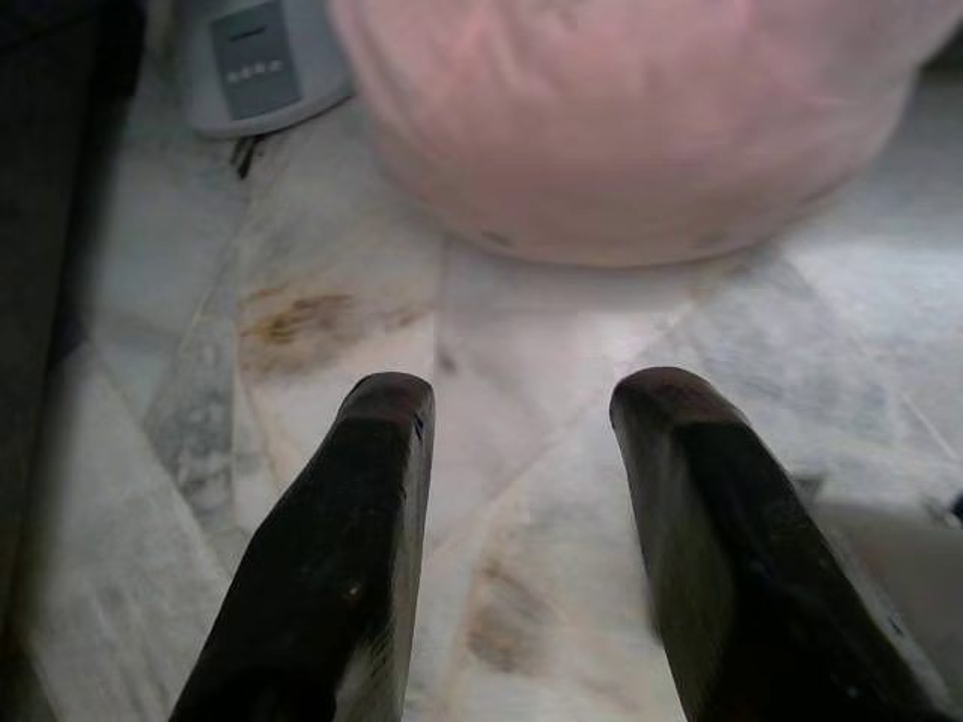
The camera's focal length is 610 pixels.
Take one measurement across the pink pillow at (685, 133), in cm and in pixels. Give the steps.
Real size ≈ 35.6 cm
Opposite edges: (375, 133), (890, 133)
Apparent size = 890 - 375 = 515 px
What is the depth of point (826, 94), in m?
0.350
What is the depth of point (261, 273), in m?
0.754
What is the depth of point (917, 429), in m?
0.573
